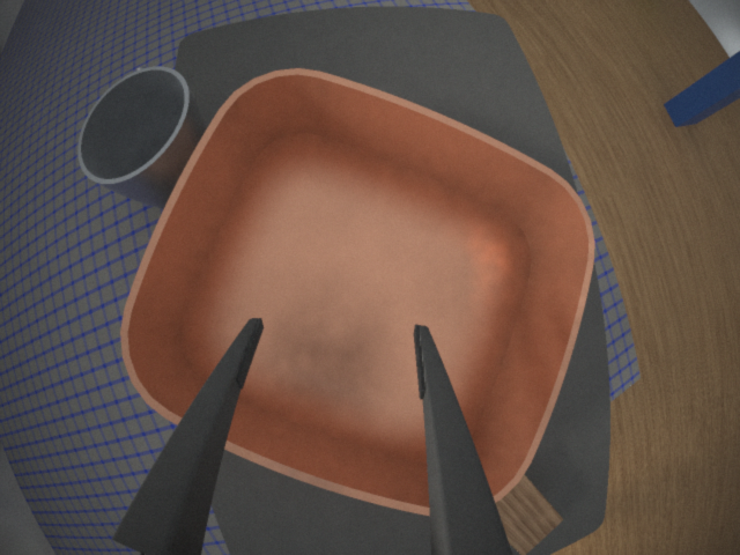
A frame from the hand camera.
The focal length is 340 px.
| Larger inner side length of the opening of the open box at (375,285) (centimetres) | 26.0 |
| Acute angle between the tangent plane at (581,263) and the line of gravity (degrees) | 1 |
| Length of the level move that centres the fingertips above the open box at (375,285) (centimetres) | 3.0 |
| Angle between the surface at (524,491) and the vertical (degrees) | 90 |
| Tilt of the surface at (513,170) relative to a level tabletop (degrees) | 90 |
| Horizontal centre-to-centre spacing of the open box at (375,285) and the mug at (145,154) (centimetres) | 21.0 |
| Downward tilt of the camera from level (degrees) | 81 |
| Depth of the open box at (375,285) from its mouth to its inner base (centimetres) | 8.0 |
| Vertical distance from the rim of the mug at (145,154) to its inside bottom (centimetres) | 8.3 |
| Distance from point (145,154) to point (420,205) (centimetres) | 26.3 |
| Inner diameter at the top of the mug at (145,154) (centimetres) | 9.3 |
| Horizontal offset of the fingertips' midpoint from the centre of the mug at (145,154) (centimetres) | 20.7 |
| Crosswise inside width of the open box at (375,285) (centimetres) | 22.9 |
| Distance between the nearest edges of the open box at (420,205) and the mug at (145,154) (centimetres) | 1.9 |
